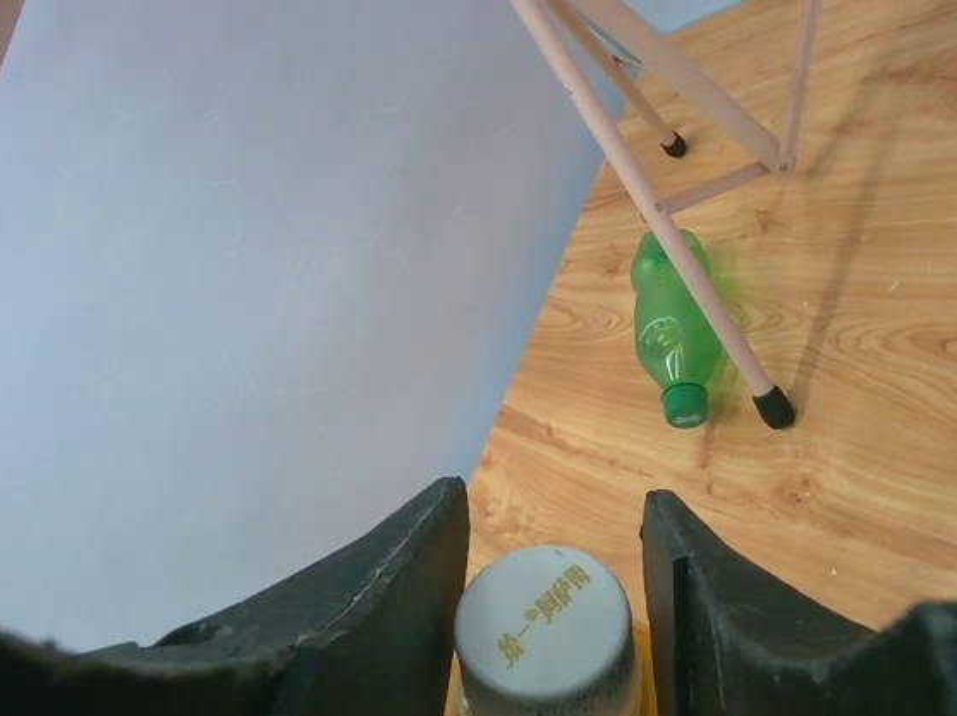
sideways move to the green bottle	right 7 cm
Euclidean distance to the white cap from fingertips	4 cm
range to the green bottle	51 cm
